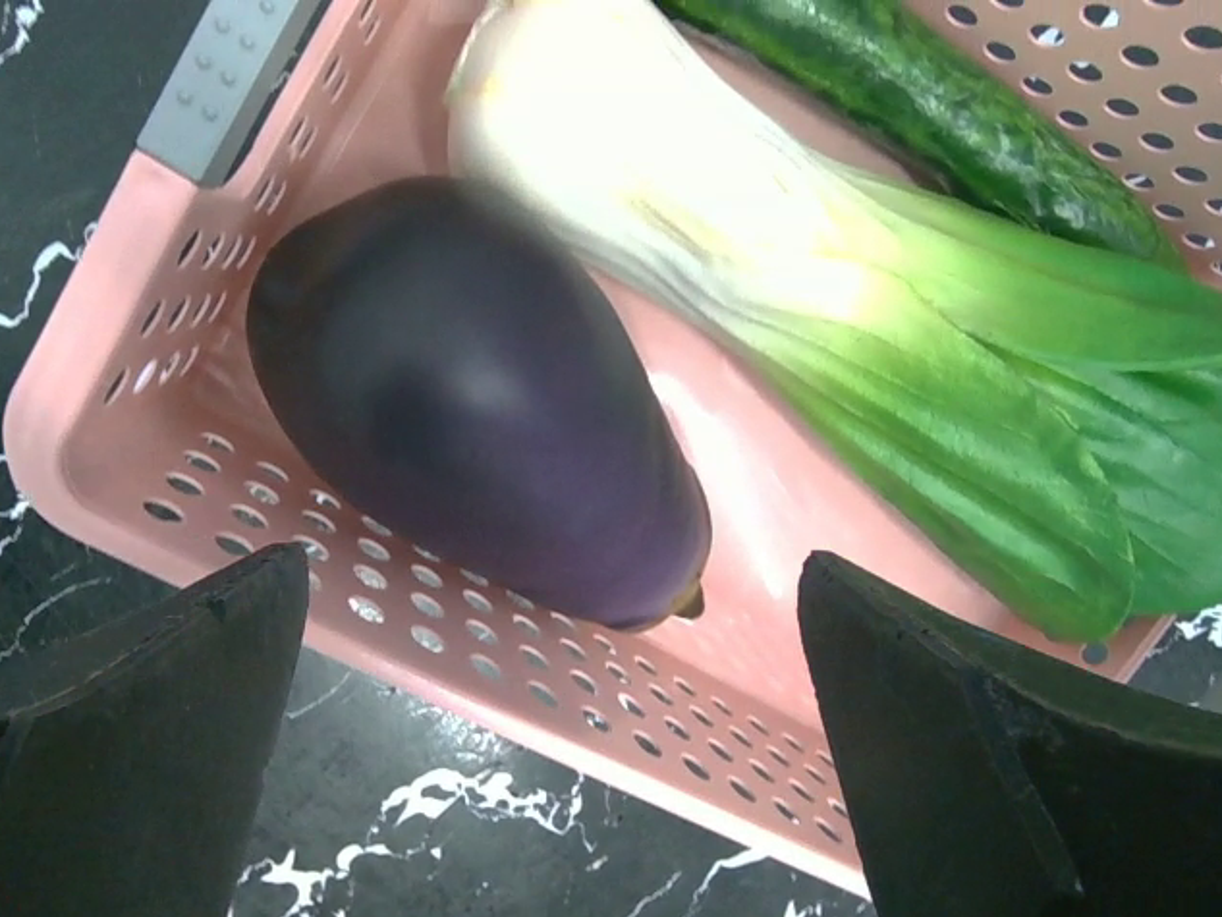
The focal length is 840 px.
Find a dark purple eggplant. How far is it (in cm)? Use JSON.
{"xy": [454, 385], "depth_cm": 16.2}
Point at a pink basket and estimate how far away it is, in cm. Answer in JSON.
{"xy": [159, 468], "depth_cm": 16.9}
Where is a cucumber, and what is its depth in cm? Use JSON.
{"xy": [863, 56], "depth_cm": 20.9}
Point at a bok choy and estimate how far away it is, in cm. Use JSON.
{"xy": [1018, 371], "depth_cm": 19.3}
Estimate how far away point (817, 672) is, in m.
0.141
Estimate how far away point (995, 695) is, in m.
0.084
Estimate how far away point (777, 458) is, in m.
0.259
